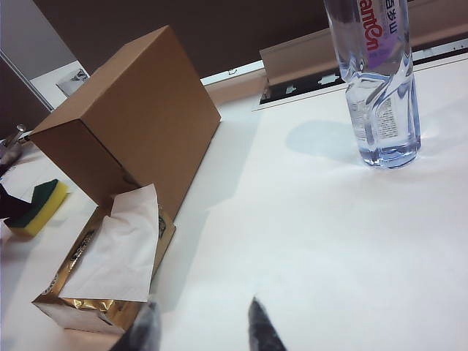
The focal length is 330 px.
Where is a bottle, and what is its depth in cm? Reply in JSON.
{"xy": [369, 28], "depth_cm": 26.2}
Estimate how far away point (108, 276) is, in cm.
33.0
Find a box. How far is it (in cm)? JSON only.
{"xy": [137, 127], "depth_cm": 39.5}
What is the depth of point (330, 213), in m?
0.35
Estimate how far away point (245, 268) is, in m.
0.34
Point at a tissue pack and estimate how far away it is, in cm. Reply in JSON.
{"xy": [88, 314], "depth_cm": 31.9}
